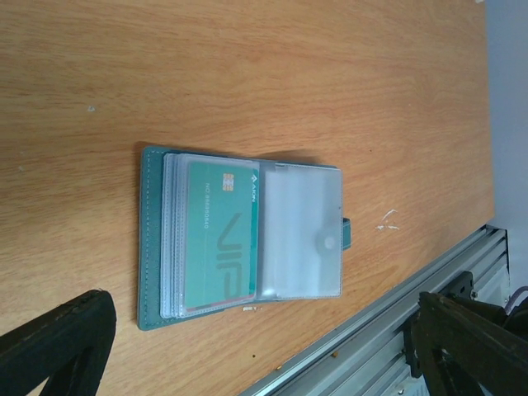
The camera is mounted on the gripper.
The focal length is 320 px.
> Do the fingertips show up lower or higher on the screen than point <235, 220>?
lower
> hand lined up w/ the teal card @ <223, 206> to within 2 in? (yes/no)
yes
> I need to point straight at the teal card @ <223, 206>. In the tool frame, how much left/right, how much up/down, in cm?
left by 2.6 / down by 2.3
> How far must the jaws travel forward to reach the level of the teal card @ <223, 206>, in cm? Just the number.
10.8
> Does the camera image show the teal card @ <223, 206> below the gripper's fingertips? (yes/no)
no
